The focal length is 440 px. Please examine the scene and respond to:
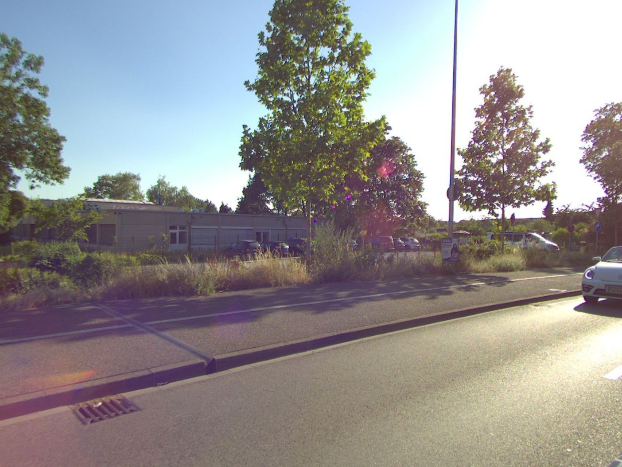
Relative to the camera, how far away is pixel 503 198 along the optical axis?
2044cm

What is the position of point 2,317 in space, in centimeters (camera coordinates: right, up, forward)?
(-462, -121, 624)

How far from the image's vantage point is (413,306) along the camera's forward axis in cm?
881

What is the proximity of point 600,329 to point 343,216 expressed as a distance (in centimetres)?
4811

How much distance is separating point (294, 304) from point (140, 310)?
110 inches

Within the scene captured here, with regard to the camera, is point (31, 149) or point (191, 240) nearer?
point (31, 149)

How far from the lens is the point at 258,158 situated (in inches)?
485

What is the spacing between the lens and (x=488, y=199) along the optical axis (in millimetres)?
21053

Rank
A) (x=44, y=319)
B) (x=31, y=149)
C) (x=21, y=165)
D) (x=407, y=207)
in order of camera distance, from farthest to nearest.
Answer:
1. (x=407, y=207)
2. (x=21, y=165)
3. (x=31, y=149)
4. (x=44, y=319)

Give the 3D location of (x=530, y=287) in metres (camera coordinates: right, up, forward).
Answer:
(6.02, -1.44, 12.68)

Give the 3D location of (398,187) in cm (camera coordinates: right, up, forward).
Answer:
(1088, 547, 5619)

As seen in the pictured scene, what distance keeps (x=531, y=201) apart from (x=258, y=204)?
52330 millimetres

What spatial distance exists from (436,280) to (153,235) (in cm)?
3105

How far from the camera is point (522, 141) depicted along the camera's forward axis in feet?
65.8

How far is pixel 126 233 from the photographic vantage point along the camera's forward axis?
3861 centimetres

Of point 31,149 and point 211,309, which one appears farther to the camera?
point 31,149

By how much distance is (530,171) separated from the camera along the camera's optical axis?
2044cm

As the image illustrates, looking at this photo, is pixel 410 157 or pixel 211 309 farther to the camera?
pixel 410 157

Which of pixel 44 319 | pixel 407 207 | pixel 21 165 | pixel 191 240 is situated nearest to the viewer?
pixel 44 319

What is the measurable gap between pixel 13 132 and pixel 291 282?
87.4 ft

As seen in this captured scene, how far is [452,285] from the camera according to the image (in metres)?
12.3

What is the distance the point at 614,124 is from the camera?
42.2 meters

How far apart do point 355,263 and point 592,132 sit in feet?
150
